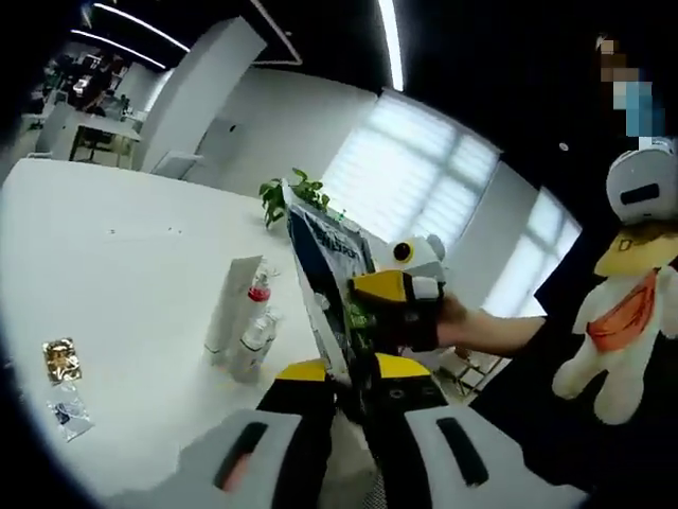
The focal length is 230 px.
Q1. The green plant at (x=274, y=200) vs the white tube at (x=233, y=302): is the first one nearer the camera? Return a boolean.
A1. false

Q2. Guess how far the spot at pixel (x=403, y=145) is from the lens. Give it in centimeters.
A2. about 236.3 cm

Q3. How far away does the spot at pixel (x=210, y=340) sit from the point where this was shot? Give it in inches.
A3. about 9.8 in

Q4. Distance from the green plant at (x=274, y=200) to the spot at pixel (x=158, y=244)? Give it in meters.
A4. about 0.689 m

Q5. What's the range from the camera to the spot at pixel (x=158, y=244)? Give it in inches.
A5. about 16.4 in

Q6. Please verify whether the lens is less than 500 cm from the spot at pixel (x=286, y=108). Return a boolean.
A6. true

